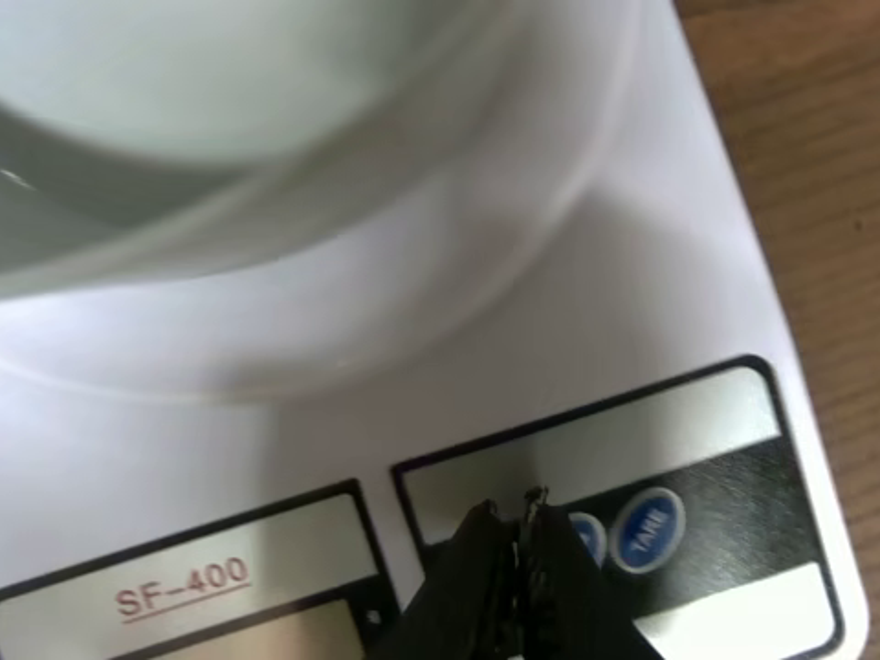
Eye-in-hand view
**Question:** Depth reading at the TARE button seen at (x=649, y=523), in cm? Digits only.
**Answer:** 10

**Question:** The TARE button seen at (x=649, y=523) less wide than 3.4 centimetres? True or false?
**Answer:** True

